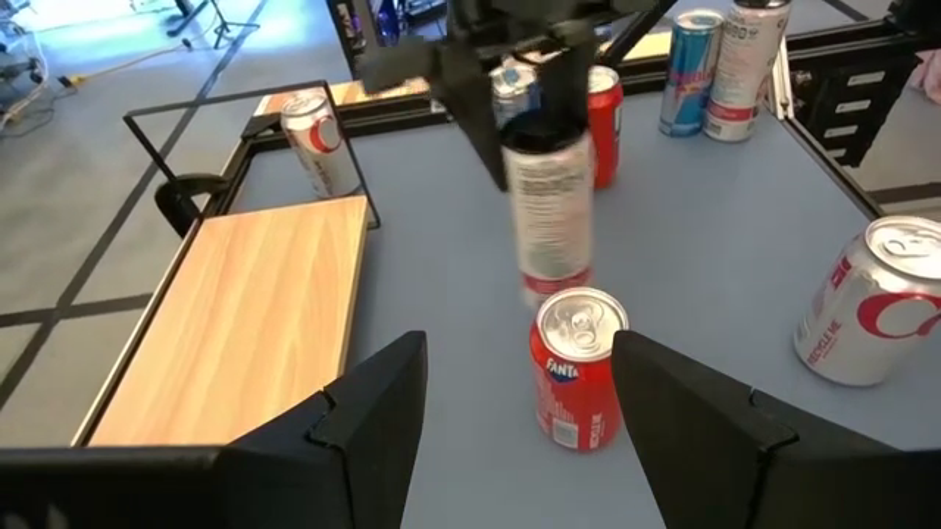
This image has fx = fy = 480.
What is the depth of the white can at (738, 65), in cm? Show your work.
Actual size ≈ 5.4 cm
Opposite edges: (718, 61), (768, 73)
Size in the image = √((768 - 718)² + (73 - 61)²) = 51 px
Depth = focal length × actual size / size in the image = 480 × 5.4 / 51 = 50.8 cm
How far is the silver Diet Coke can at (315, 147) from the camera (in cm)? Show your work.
Actual size ≈ 5.4 cm
Opposite edges: (299, 155), (342, 136)
Size in the image = √((342 - 299)² + (155 - 136)²) = 47 px
Depth = focal length × actual size / size in the image = 480 × 5.4 / 47 = 55.1 cm
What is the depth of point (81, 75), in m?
3.180
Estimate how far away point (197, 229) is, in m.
0.548
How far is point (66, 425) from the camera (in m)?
1.382
